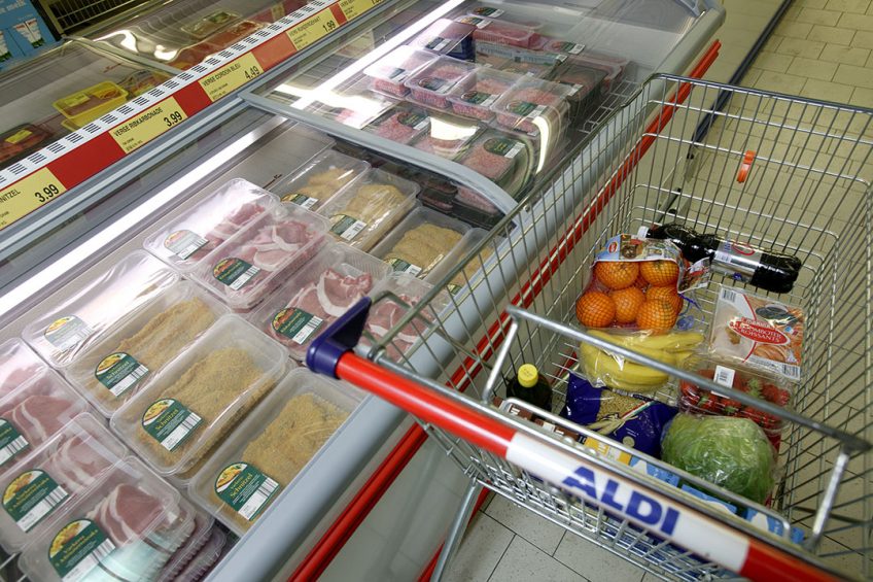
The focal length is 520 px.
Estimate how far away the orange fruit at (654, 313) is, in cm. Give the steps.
Edges: (636, 316), (677, 316)
Physical size ≈ 11.7 cm
Size in pixels = 677 - 636 = 41 px
Distance = focal length * physical size / size in pixels = 520 * 11.7 / 41 = 148.4 cm
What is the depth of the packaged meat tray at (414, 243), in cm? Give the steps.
Edges: (445, 215), (397, 271)
Physical size ≈ 25.5 cm
Size in pixels = sqrt((445 - 397)^2 + (271 - 215)^2) = 74 px
Distance = focal length * physical size / size in pixels = 520 * 25.5 / 74 = 179.2 cm
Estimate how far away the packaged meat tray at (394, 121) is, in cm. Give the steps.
Edges: (365, 128), (428, 128)
Physical size ≈ 23.8 cm
Size in pixels = 428 - 365 = 63 px
Distance = focal length * physical size / size in pixels = 520 * 23.8 / 63 = 196.4 cm
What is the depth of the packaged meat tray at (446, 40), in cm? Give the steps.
Edges: (410, 42), (475, 57)
Physical size ≈ 29.9 cm
Size in pixels = sqrt((475 - 410)^2 + (57 - 42)^2) = 67 px
Distance = focal length * physical size / size in pixels = 520 * 29.9 / 67 = 232.1 cm
